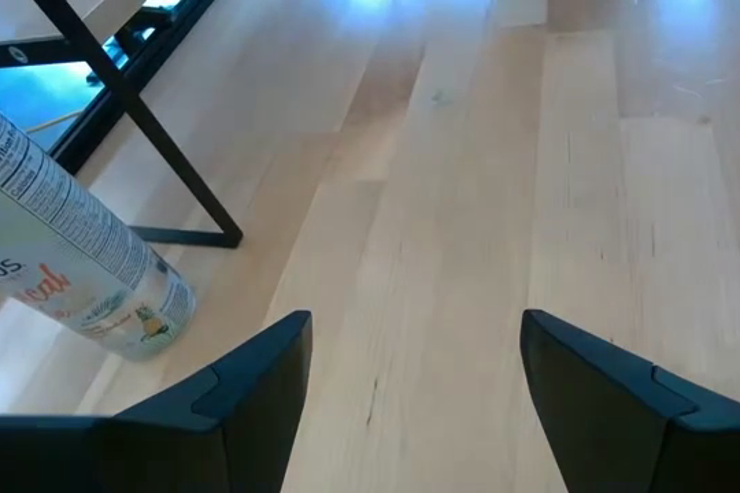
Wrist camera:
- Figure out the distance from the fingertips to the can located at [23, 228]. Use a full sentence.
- The distance from the fingertips to the can is 16.1 cm.
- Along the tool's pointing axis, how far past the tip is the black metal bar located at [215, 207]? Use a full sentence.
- The axial distance from the jaws to the black metal bar located at [215, 207] is 15.9 cm.
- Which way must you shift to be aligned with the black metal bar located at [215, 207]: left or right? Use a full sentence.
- Relative to the gripper, the black metal bar located at [215, 207] is on the left.
